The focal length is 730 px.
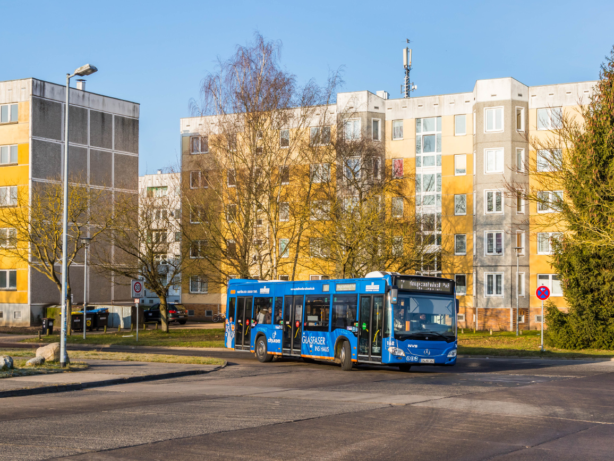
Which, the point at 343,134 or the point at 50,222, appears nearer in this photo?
the point at 343,134

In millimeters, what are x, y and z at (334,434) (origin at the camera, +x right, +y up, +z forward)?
(387, -2885, 10292)

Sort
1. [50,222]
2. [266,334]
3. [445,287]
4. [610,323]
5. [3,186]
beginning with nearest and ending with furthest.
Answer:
[445,287] < [266,334] < [610,323] < [50,222] < [3,186]

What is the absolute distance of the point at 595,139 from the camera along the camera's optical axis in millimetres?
32027

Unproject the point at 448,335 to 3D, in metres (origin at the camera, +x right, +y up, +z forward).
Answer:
(4.09, -3.04, 20.97)

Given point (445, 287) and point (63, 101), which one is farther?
point (63, 101)

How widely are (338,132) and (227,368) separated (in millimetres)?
16800

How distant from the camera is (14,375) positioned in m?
19.0

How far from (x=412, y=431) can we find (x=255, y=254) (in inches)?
1049

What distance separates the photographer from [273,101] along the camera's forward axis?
34.7 m

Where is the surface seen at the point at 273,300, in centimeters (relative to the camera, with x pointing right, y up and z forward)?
(-118, -244, 2552)

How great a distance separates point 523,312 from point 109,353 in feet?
94.3

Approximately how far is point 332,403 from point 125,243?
31996 mm

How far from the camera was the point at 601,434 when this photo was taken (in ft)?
34.6

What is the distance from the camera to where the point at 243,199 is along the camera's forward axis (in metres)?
34.9

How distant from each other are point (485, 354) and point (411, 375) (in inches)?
349

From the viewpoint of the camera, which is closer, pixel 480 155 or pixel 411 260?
pixel 411 260

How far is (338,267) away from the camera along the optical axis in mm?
38042

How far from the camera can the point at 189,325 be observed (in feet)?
180

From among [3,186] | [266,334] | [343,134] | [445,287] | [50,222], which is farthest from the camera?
[3,186]

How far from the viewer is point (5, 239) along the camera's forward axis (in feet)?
150

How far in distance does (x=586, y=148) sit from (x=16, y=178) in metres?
40.2

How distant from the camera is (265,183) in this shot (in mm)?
34753
